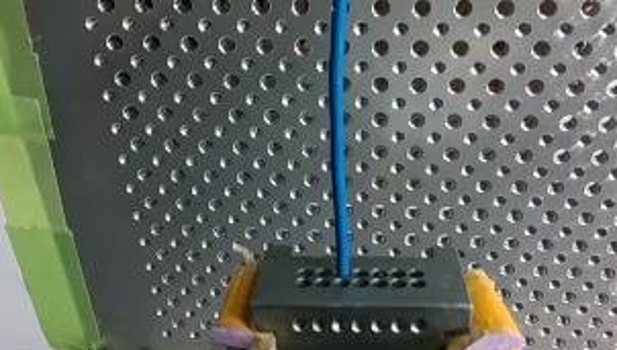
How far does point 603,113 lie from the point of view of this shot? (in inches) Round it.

12 in

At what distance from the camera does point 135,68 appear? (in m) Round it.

0.34 m

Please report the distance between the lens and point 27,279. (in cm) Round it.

44 cm

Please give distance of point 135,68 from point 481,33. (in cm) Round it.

18 cm

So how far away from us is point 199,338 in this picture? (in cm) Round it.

44 cm

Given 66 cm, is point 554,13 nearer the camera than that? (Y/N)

Y

